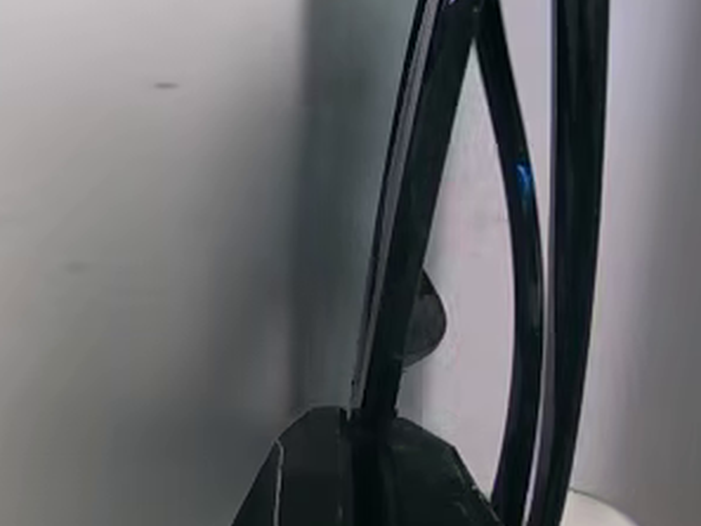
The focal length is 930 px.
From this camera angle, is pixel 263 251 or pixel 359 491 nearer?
pixel 359 491

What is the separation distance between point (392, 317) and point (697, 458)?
0.114 m

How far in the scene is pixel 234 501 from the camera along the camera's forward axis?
8.28 inches

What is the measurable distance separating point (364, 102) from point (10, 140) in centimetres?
7.2

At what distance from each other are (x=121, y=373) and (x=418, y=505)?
0.346 feet

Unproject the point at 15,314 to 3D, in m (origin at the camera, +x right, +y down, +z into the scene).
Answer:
(-0.067, 0.010, 0.179)

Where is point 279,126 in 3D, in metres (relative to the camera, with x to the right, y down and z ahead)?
(-0.015, -0.027, 0.191)

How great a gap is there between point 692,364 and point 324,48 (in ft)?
0.342

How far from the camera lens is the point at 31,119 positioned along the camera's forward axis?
0.565 ft

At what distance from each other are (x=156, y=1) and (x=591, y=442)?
153 mm

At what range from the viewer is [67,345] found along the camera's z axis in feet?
0.608

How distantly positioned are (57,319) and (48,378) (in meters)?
0.013

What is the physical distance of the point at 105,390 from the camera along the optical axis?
0.626ft

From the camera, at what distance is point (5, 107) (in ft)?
0.556

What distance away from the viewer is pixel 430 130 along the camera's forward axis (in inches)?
4.87

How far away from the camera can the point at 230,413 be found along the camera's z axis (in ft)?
0.670

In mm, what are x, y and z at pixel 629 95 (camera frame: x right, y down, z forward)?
(63, -37, 225)

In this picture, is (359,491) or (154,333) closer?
(359,491)

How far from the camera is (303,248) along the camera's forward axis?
20.0 cm

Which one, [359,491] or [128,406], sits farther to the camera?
[128,406]

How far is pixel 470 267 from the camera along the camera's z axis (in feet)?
0.718
